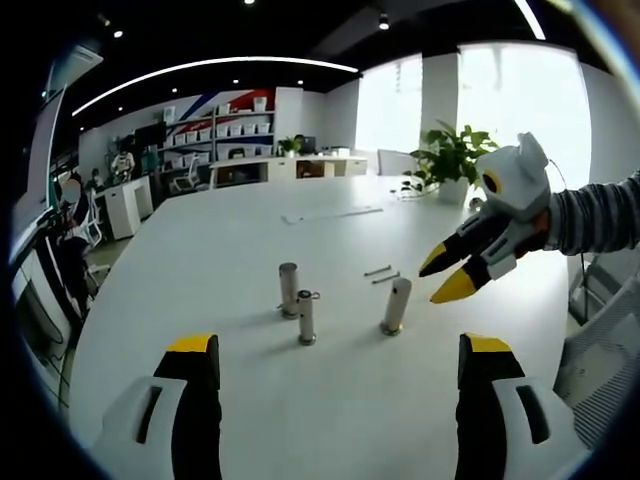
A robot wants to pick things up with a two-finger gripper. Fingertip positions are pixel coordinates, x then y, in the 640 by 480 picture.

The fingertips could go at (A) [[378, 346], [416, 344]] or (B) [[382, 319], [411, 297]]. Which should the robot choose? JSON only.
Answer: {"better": "B", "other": "misses"}

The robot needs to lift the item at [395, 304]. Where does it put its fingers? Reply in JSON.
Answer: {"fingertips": [[377, 301], [415, 312]]}

